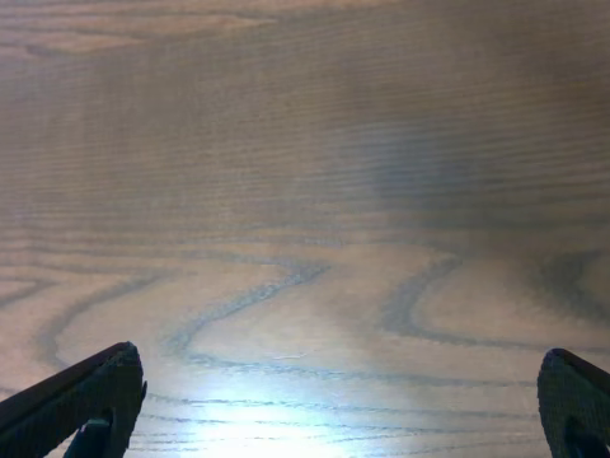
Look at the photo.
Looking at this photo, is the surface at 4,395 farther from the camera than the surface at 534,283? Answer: Yes.
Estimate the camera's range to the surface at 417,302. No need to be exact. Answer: 24 cm.
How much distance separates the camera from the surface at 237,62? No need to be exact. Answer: 30 cm.
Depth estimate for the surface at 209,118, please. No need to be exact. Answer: 29 cm.
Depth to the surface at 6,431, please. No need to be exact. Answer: 7 cm.
